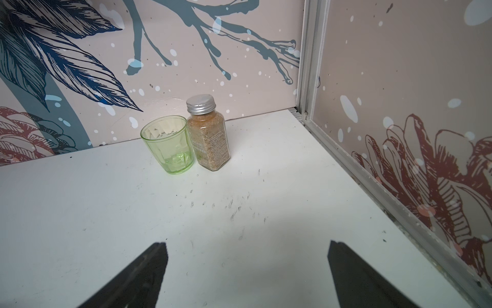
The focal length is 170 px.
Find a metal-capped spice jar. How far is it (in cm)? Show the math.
Location: (205, 124)
Edge pixels: (198, 95), (217, 169)
Size in pixels = sqrt((217 - 198)**2 + (169 - 95)**2) = 76 px
Physical size ~ 12.0 cm
Distance from the camera = focal length * physical size / size in pixels = 170 * 12.0 / 76 = 26.8 cm
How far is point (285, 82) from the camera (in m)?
0.495
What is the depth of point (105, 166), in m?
0.347
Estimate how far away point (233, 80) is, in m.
0.461
